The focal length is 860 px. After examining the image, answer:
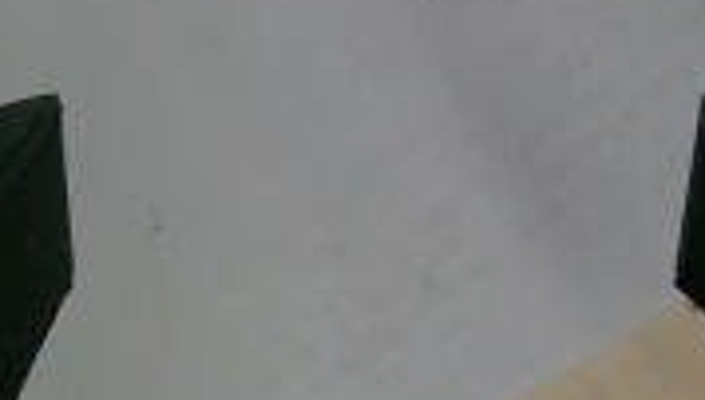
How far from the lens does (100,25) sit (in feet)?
0.772

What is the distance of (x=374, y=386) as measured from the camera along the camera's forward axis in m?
0.264

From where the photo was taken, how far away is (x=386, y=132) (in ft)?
0.793

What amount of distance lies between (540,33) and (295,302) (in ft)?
0.341

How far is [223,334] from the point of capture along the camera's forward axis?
0.261 meters

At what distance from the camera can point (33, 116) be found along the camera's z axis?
0.092 metres

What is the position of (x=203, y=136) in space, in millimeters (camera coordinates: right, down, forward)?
(-43, -18, 244)

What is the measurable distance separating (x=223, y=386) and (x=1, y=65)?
0.116 metres

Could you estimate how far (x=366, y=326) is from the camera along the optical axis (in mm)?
259

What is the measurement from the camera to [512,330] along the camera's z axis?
258 millimetres

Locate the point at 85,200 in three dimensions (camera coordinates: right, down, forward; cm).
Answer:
(-7.9, 0.0, 25.0)

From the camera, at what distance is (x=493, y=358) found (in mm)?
260

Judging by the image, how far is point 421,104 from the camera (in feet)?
0.785

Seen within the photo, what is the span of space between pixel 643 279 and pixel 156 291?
140 millimetres

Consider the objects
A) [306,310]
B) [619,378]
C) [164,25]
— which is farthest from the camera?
[619,378]

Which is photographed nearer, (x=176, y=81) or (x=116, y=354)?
(x=176, y=81)

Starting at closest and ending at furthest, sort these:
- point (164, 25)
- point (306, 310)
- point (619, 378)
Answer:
1. point (164, 25)
2. point (306, 310)
3. point (619, 378)

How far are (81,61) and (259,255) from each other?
7.6cm

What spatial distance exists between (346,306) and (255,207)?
0.040 meters

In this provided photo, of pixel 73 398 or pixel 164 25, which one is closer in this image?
pixel 164 25

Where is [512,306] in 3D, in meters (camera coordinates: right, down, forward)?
(0.045, 0.030, 0.256)

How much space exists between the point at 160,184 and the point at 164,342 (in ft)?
0.162
